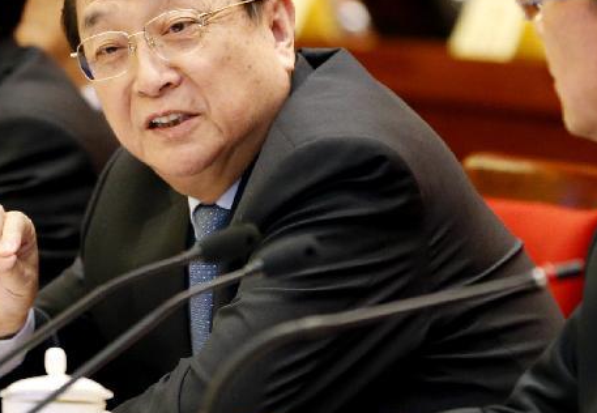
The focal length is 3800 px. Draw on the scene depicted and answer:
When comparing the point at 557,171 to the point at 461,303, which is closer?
the point at 461,303

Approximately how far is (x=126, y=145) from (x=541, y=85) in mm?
3832

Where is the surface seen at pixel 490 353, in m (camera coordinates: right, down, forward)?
(0.24, 0.19, 4.81)

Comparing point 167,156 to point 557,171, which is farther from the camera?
point 557,171

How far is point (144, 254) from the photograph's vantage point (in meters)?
5.35

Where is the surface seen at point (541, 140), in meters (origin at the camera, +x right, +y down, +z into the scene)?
(0.57, -0.15, 8.94)

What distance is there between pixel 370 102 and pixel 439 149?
109 mm

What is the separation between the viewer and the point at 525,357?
489 centimetres

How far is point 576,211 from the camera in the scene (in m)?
5.53

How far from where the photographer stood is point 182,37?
4890 millimetres

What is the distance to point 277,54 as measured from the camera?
501 cm

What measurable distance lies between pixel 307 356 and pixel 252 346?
1391 mm

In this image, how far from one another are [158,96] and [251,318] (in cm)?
47

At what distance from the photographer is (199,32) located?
488 cm

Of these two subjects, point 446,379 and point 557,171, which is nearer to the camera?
point 446,379

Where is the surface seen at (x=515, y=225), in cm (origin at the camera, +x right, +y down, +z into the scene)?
(31, 3, 553)

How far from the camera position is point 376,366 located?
181 inches

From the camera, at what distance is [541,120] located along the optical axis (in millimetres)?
8927

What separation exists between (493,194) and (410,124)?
117cm

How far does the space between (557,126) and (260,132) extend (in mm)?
3886

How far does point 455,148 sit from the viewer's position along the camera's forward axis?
953 centimetres
